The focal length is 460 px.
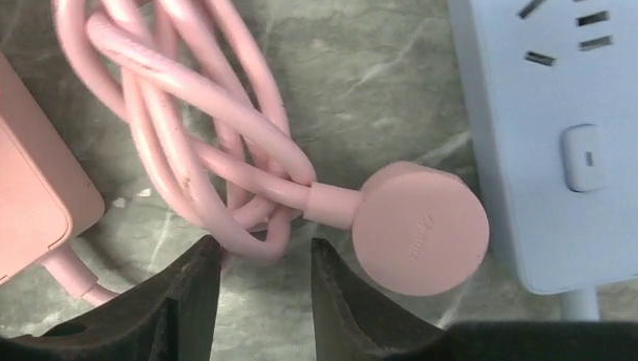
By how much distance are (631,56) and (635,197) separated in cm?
3.8

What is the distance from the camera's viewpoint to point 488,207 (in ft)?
0.498

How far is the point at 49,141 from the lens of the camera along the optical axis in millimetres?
143

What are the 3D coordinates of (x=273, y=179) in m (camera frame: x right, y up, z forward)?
(-0.014, 0.000, 0.133)

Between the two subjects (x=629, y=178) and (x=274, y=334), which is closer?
(x=629, y=178)

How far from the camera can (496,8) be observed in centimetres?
12.5

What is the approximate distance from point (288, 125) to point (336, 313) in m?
0.074

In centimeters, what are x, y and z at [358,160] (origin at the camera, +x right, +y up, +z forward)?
(1.3, 0.7, 15.9)

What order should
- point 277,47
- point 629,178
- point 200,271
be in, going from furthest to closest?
point 277,47
point 629,178
point 200,271

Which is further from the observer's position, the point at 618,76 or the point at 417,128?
the point at 417,128

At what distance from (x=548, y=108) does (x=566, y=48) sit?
0.016 metres

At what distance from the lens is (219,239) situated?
0.423 ft

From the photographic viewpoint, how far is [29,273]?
0.166 meters

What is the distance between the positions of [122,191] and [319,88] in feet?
0.263

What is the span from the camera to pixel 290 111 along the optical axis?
0.513ft

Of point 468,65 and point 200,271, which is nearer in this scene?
point 200,271

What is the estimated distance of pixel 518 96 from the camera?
128 mm

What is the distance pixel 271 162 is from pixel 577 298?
0.105 m

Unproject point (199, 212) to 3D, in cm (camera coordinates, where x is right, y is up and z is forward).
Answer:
(-3.3, -0.9, 12.4)

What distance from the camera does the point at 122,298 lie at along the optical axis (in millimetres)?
89

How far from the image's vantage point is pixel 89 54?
123mm

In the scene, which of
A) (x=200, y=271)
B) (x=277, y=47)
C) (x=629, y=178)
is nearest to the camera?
(x=200, y=271)

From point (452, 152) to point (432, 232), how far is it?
47 millimetres
